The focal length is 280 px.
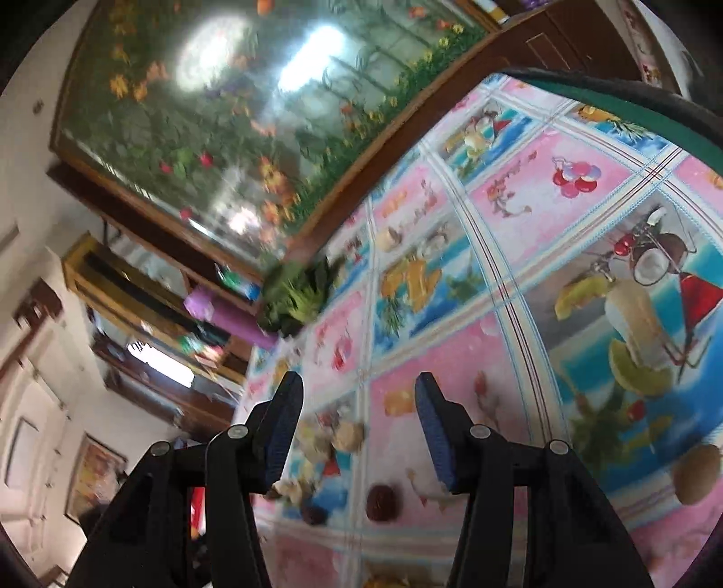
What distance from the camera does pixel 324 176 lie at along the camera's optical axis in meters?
1.215

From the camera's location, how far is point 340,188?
45.46 inches

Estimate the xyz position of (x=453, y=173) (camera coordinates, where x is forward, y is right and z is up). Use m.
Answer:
(0.306, 0.118, 0.166)

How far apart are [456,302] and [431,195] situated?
18.7 centimetres

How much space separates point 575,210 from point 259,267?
5.324ft

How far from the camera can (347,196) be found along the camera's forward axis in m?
1.183

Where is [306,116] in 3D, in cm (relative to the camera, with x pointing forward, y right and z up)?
(101.4, -23.1, 84.3)

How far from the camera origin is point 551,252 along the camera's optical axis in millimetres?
145

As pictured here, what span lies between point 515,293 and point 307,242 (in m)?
1.285

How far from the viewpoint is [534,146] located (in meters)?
0.196

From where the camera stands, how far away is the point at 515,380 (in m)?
0.131

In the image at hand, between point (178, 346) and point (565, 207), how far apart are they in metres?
2.446

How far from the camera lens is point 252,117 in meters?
0.997

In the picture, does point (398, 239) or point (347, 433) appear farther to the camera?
point (398, 239)

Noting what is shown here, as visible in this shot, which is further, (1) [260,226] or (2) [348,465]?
(1) [260,226]

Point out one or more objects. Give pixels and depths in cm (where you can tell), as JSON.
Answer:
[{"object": "red date", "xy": [382, 502], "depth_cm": 14.1}, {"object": "brown round fruit", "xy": [696, 473]}]

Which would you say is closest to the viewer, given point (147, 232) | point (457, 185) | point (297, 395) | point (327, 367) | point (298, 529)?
point (297, 395)

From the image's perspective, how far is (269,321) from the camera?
431mm
